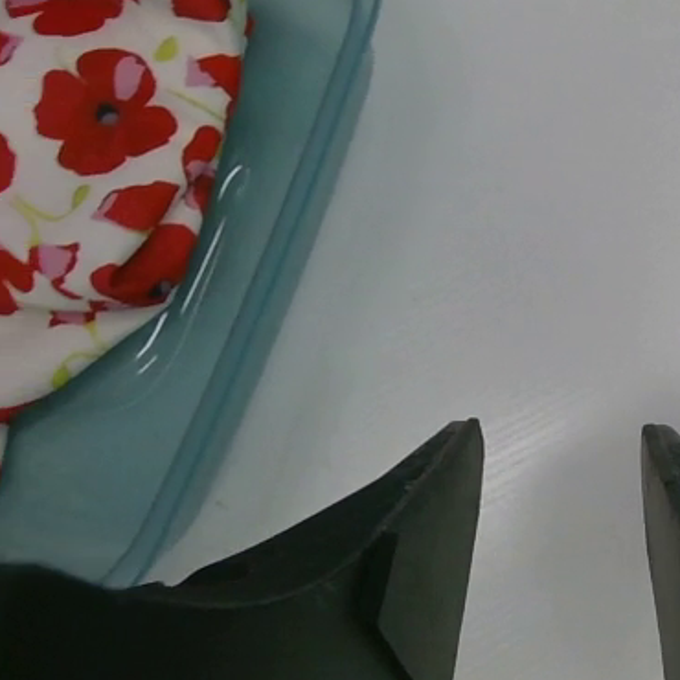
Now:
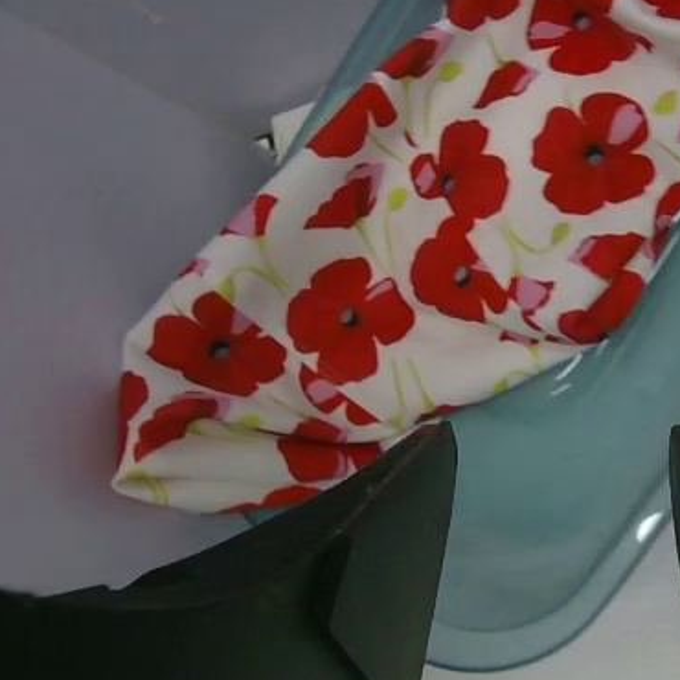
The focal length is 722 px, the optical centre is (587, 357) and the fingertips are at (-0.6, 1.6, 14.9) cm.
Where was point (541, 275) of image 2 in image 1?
[62, 239]
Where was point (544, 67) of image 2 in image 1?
[29, 32]
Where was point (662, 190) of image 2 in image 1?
[187, 137]
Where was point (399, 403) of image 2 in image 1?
out of view
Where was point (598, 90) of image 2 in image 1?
[92, 48]
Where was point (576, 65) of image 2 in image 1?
[64, 26]
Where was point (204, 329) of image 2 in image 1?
out of view
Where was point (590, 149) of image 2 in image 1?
[101, 109]
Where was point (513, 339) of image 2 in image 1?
[64, 320]
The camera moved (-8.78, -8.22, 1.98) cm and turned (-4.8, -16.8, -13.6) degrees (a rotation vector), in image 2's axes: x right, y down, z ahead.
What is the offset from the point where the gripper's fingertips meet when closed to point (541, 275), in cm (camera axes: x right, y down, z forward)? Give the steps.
Match in image 1: (62, 239)
Lens distortion: small
With the camera's turn undone = (62, 239) rotated by (4.8, 16.8, 13.6) degrees = (368, 114)
Disparity in x = 368 - 541 = -173 px
Pixels from centre = 368 - 587 = -219 px
Depth = (focal length * move right - pixels from centre * move ahead) / disparity = (722 * (-8.78) - (-219) * 1.98) / (-173) = (-6339.16 - (-433.62)) / (-173) = -5905.54 / (-173) = 34.1 cm
Right of the camera = (x - centre x) * depth / focal length = (541 - 587) * 34.1 / 722 = -2.2 cm
Down from the camera = (y - centre y) * depth / focal length = (275 - 357) * 34.1 / 722 = -3.9 cm
From the fingertips = (right, down, depth) - fingertips = (-2.2, -3.9, 34.1) - (-0.6, 1.6, 14.9) = (-1.6, -5.5, 19.2) cm
Would closing now pinch that exact spot? no
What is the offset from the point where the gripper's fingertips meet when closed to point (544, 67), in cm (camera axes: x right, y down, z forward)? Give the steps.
Match in image 1: (29, 32)
Lens distortion: small
With the camera's turn undone = (29, 32) rotated by (4.8, 16.8, 13.6) degrees = (377, -78)
Disparity in x = 377 - 544 = -167 px
Pixels from centre = 377 - 587 = -210 px
Depth = (focal length * move right - pixels from centre * move ahead) / disparity = (722 * (-8.78) - (-210) * 1.98) / (-167) = (-6339.16 - (-415.8)) / (-167) = -5923.36 / (-167) = 35.5 cm
Right of the camera ~ -2.1 cm
Down from the camera ~ -14.4 cm
From the fingertips = (right, down, depth) - fingertips = (-2.1, -14.4, 35.5) - (-0.6, 1.6, 14.9) = (-1.5, -16.0, 20.6) cm
Would closing now pinch that exact spot? no
